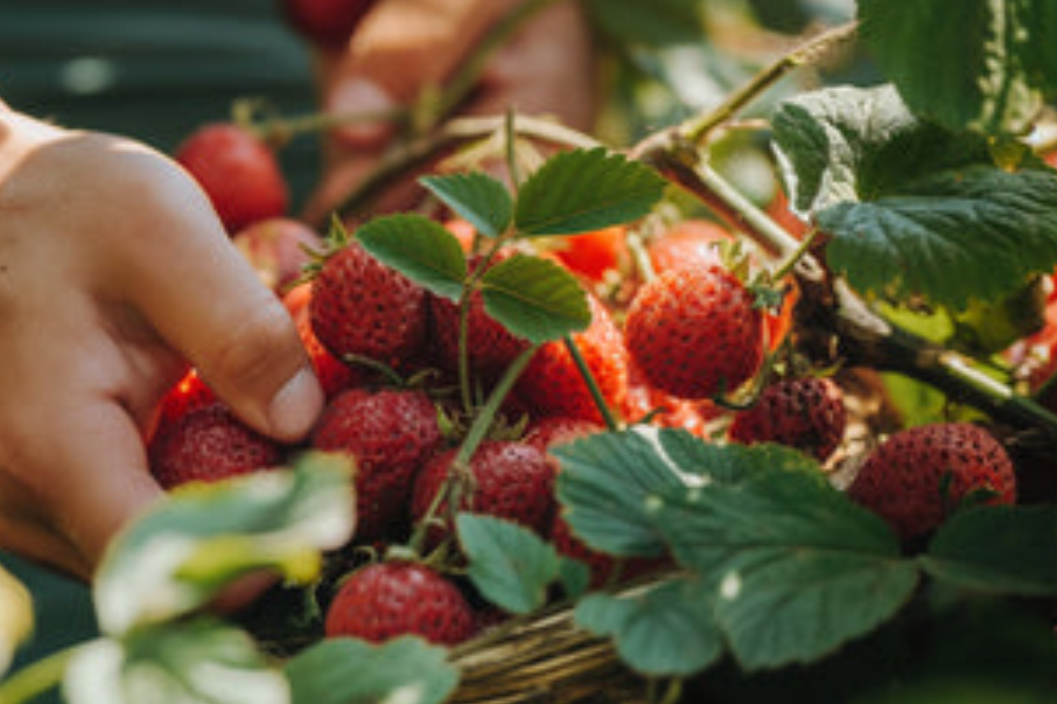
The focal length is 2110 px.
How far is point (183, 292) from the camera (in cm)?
44.6
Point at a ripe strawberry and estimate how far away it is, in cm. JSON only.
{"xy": [932, 474], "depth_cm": 40.3}
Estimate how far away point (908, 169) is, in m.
0.429
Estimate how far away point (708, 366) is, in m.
0.447
